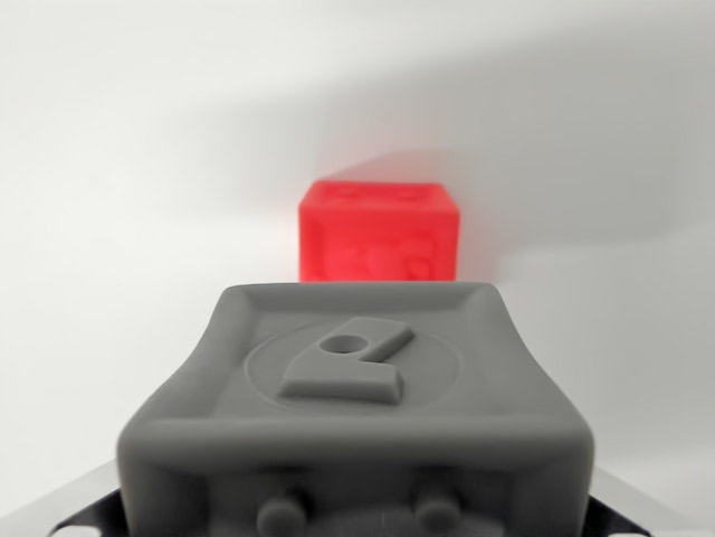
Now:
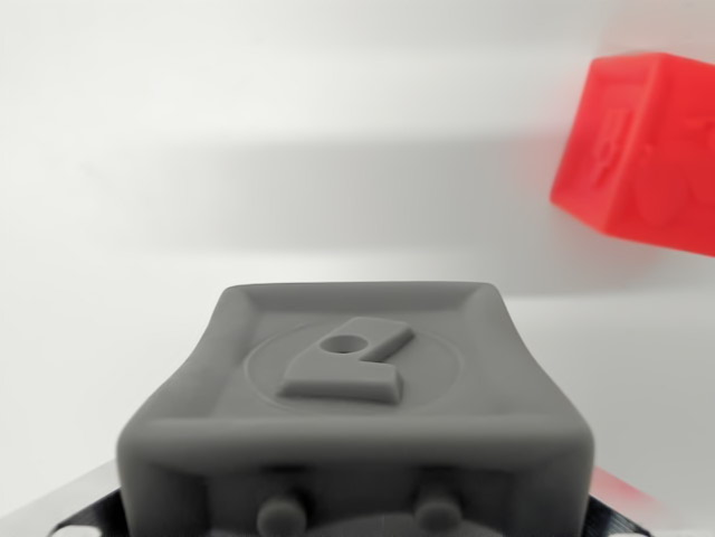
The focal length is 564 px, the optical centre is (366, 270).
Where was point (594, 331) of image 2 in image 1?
hidden
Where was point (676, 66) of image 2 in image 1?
[316, 213]
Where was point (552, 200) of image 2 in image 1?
hidden
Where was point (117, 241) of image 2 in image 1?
out of view
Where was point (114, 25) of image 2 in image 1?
out of view
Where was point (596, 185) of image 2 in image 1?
hidden
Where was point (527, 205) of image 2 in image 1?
hidden
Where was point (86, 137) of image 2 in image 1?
out of view
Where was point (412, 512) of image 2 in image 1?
on the gripper
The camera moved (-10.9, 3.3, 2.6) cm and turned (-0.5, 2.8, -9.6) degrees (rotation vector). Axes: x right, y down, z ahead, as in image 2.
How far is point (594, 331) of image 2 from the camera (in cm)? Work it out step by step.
In image 1: hidden, so can't triangulate
Depth by eye ≈ 23.8 cm
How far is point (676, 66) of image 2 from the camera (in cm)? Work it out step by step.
In image 1: (316, 213)
Lens distortion: small
Corrected for the turn = (316, 213) rotated by (0.5, -2.8, 9.6) degrees = (299, 198)
Disparity in x = 299 - 676 = -377 px
Pixels from centre = 299 - 366 = -67 px
Depth = (focal length * move right - pixels from centre * move ahead) / disparity = (564 * (-10.9) - (-67) * 2.6) / (-377) = (-6147.6 - (-174.2)) / (-377) = -5973.4 / (-377) = 15.8 cm
